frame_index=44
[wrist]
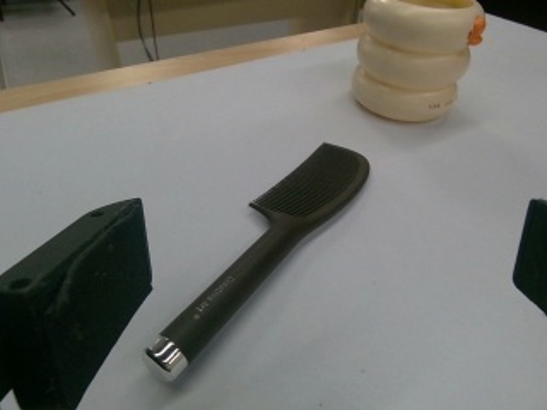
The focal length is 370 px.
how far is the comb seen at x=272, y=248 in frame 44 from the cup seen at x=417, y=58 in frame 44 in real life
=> That's roughly 8 in.
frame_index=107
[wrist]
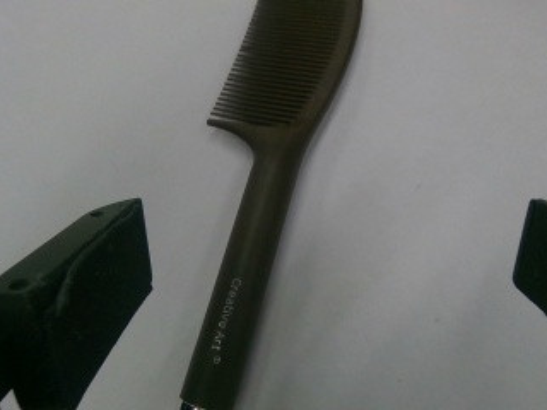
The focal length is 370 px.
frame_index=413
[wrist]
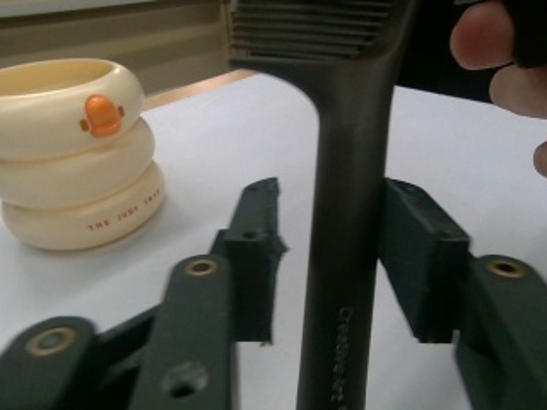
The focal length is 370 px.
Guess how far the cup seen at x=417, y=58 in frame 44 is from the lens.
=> 12 in, roughly.
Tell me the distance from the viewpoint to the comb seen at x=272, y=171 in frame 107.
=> That's 6 in.
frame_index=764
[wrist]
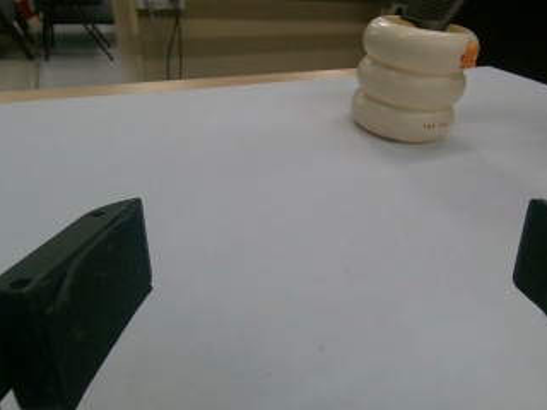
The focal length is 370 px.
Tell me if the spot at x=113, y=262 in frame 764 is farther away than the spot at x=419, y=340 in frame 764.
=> No
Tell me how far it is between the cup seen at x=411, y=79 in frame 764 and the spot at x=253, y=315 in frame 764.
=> Close to 10 in.
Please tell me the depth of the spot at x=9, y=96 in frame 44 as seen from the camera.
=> Close to 16 in.
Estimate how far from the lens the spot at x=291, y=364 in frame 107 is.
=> That's 6 in.
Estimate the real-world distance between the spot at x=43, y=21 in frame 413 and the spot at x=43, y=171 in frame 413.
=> Straight line: 56 in.
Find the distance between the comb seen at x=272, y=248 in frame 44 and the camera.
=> Roughly 8 in.
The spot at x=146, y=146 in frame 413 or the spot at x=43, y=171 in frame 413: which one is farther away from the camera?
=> The farther one is the spot at x=146, y=146 in frame 413.
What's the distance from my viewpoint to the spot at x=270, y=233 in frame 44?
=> Maybe 9 in.
